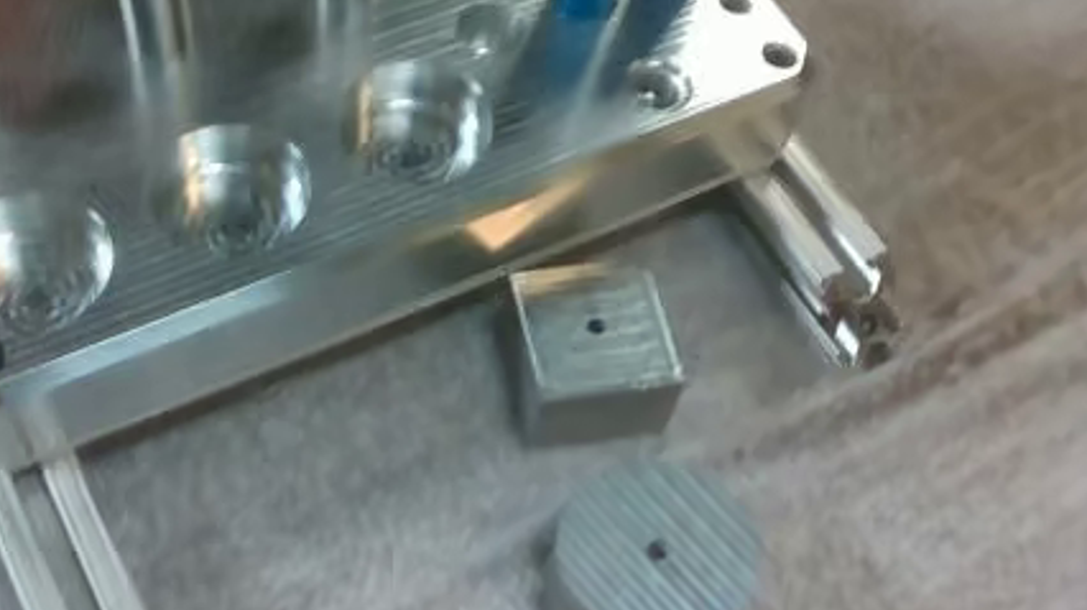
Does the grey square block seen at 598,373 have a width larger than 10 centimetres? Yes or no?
No.
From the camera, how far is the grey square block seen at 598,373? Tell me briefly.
I'd estimate 39.6 centimetres.
